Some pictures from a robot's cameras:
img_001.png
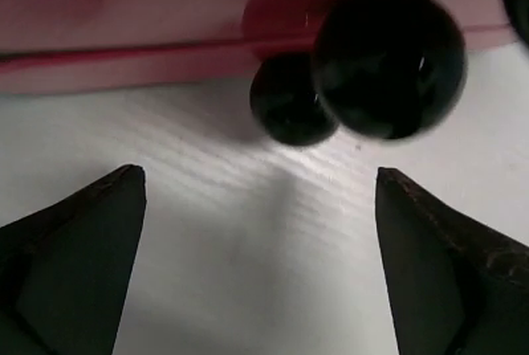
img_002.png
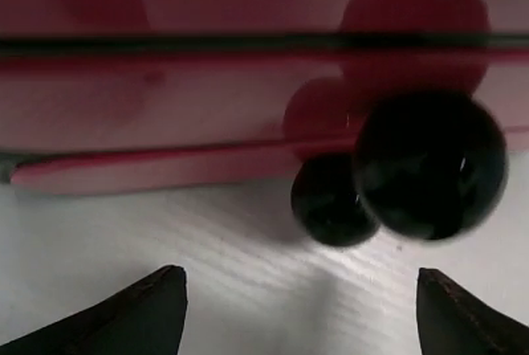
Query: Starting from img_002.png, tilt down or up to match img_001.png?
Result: Down.
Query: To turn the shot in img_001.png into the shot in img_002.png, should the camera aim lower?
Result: No.
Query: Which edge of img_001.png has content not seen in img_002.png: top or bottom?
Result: Bottom.
